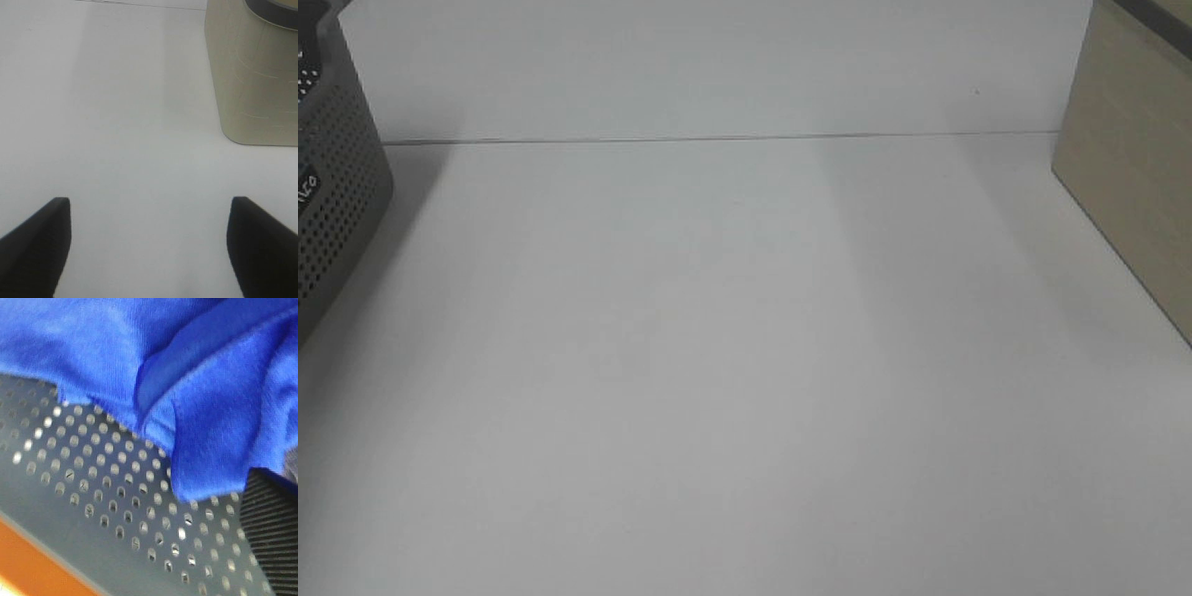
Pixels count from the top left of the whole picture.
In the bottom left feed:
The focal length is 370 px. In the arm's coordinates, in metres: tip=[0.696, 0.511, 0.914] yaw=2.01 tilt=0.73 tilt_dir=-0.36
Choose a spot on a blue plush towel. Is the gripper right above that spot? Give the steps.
Blue plush towel: pixel (158, 330)
Going straight down, the gripper lands at: (175, 382)
Error right in the image ≈ -0.025 m
Error up in the image ≈ -0.009 m, ignoring height (the point only appears above the landing spot because of the viewpoint)
Image right, in the arm's axes = (cos(yaw), sin(yaw)) = (cos(2.01), sin(2.01)) = (-0.425, 0.905)
Image up, in the arm's axes = (-sin(yaw), cos(yaw)) = (-0.905, -0.425)
Move = error right × image right + error up × image up = -0.025 × (-0.425, 0.905) + (-0.009) × (-0.905, -0.425) = (0.019, -0.019) m
Target = tip + move = (0.696, 0.511) + (0.019, -0.019) = (0.715, 0.492) m
Distance to move = √(0.019² + (-0.019)²) = 0.027 m
Lined up (within 0.02 m)? 0.027 ≥ 0.02, so no
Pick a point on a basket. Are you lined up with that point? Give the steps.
Basket: pixel (105, 490)
Going straight down, the gripper lands at: (175, 382)
Error right in the image ≈ -0.019 m
Error up in the image ≈ -0.087 m
Image right, in the arm's axes = (cos(yaw), sin(yaw)) = (cos(2.01), sin(2.01)) = (-0.425, 0.905)
Image up, in the arm's axes = (-sin(yaw), cos(yaw)) = (-0.905, -0.425)
Move = error right × image right + error up × image up = -0.019 × (-0.425, 0.905) + (-0.087) × (-0.905, -0.425) = (0.087, 0.020) m
Target = tip + move = (0.696, 0.511) + (0.087, 0.020) = (0.783, 0.531) m
Distance to move = √(0.087² + 0.020²) = 0.089 m
Lined up (within 0.02 m)? 0.089 ≥ 0.02, so no
